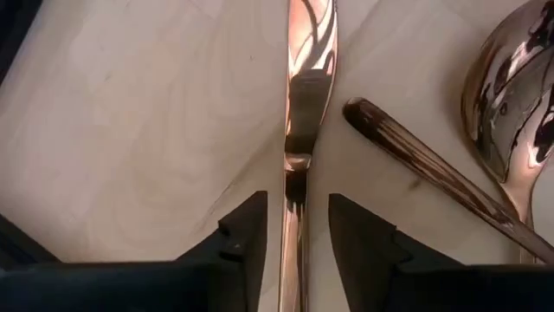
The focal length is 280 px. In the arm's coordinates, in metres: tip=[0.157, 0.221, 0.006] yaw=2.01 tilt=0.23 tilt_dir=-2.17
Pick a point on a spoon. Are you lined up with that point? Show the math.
Spoon: pixel (506, 98)
Spot straight below the gripper: (306, 199)
Gap right in the picture ≈ 0.069 m
Gap up in the picture ≈ 0.041 m
Picture right, in the arm's axes = (cos(yaw), sin(yaw)) = (cos(2.01), sin(2.01)) = (-0.425, 0.905)
Picture up, in the arm's axes = (-sin(yaw), cos(yaw)) = (-0.905, -0.425)
Move = gap right × picture right + gap up × picture up = 0.069 × (-0.425, 0.905) + 0.041 × (-0.905, -0.425) = (-0.066, 0.045) m
New position = tip + move = (0.157, 0.221) + (-0.066, 0.045) = (0.091, 0.266) m
Distance to move = √((-0.066)² + 0.045²) = 0.080 m
Lined up (within 0.02 m)? 0.080 ≥ 0.02, so no
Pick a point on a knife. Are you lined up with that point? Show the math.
Knife: pixel (314, 22)
Spot straight below the gripper: (306, 199)
Gap right in the picture ≈ 0.003 m
Gap up in the picture ≈ 0.070 m
Picture right, in the arm's axes = (cos(yaw), sin(yaw)) = (cos(2.01), sin(2.01)) = (-0.425, 0.905)
Picture up, in the arm's axes = (-sin(yaw), cos(yaw)) = (-0.905, -0.425)
Move = gap right × picture right + gap up × picture up = 0.003 × (-0.425, 0.905) + 0.070 × (-0.905, -0.425) = (-0.065, -0.027) m
New position = tip + move = (0.157, 0.221) + (-0.065, -0.027) = (0.092, 0.194) m
Distance to move = √((-0.065)² + (-0.027)²) = 0.070 m
Lined up (within 0.02 m)? 0.070 ≥ 0.02, so no
